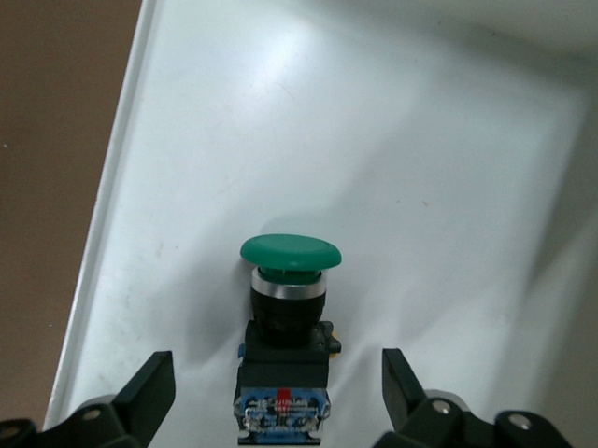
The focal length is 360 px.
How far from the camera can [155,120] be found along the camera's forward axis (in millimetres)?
189

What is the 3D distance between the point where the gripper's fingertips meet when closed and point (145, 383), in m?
0.059

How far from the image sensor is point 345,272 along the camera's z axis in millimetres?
204

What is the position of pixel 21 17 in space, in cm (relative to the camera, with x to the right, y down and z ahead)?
(-16.1, -12.0, 20.8)

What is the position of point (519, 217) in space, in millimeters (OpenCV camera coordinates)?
(126, -4, 206)

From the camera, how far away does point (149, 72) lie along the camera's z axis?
185mm

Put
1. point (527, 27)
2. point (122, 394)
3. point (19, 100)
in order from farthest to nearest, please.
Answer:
point (19, 100) > point (527, 27) > point (122, 394)

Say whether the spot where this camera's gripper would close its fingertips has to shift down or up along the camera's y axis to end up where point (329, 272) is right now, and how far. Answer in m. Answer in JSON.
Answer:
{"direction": "up", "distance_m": 0.034}

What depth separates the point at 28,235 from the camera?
0.224 m

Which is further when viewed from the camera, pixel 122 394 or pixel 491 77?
pixel 491 77

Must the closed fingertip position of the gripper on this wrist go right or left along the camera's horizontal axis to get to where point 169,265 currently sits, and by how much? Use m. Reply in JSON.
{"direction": "left", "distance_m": 0.061}

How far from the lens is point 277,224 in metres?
0.198

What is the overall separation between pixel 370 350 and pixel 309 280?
7.9 centimetres

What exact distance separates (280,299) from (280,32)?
0.138 m

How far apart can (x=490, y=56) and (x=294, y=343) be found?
0.183 m

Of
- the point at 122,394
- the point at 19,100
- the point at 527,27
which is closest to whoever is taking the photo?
the point at 122,394

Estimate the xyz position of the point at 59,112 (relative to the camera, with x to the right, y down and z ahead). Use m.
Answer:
(-0.146, -0.069, 0.217)

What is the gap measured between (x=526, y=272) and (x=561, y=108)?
94 mm

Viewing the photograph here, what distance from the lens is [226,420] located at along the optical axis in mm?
210

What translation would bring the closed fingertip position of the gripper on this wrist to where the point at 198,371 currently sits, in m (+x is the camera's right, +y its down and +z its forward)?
(-0.048, 0.024, 0.041)

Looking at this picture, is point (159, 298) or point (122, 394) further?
point (159, 298)

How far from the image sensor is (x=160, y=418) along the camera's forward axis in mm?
135

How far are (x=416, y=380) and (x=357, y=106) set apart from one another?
13.8 centimetres

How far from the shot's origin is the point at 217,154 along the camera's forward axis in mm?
193

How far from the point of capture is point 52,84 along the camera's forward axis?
214mm
